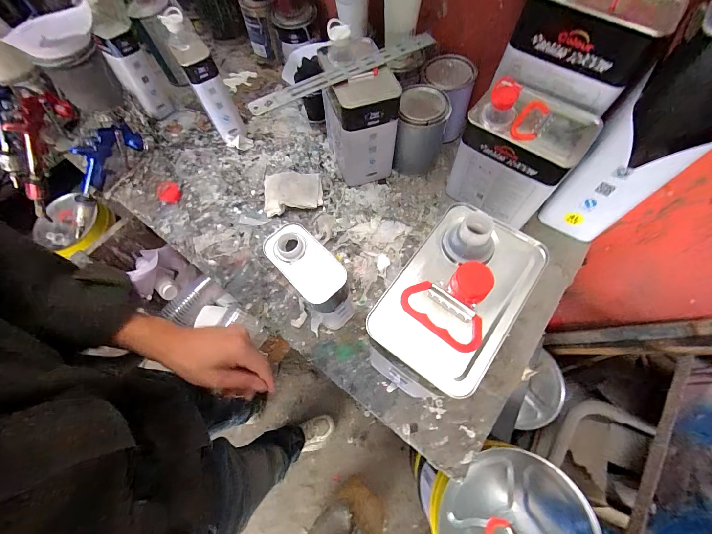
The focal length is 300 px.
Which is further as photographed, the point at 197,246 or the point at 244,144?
the point at 244,144

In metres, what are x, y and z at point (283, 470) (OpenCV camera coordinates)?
(-0.200, 0.560, 0.831)

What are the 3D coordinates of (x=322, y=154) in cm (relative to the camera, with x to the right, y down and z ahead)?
(-7.4, -25.1, 67.5)

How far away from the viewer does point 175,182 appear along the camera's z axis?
25.75 inches

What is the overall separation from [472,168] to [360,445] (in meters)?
1.090

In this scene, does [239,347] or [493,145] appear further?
[493,145]

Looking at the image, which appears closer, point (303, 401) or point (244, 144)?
point (244, 144)

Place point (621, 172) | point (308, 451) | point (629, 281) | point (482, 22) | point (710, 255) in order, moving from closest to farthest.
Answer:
point (621, 172), point (710, 255), point (482, 22), point (629, 281), point (308, 451)

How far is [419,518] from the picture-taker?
1.064m

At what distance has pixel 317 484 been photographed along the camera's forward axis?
1133 millimetres

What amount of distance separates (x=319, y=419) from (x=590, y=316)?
967mm

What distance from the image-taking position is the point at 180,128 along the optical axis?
2.409ft

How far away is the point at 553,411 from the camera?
0.848 metres

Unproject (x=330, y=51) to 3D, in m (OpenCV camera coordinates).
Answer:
(-0.042, -0.359, 0.502)

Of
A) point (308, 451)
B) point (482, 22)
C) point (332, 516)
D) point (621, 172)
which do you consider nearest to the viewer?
point (621, 172)

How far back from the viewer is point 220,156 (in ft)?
2.294

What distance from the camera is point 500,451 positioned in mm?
560

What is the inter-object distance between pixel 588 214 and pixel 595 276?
25.4 centimetres

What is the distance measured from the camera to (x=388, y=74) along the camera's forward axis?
48.6 centimetres

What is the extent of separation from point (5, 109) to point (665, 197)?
1.164 m

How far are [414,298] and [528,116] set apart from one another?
35.6 cm

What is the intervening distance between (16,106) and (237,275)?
536mm

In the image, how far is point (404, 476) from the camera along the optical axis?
3.612 feet
